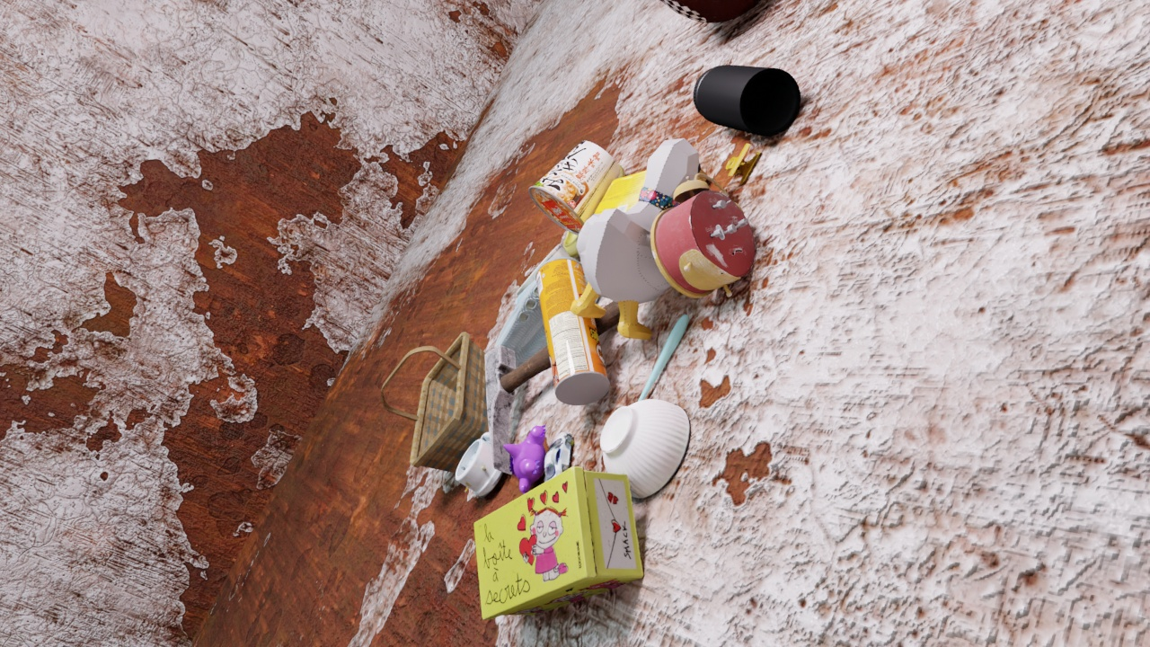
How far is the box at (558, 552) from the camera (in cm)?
93.7
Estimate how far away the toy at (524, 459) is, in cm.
116.1
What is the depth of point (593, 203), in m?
1.451
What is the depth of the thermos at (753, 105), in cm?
115.8
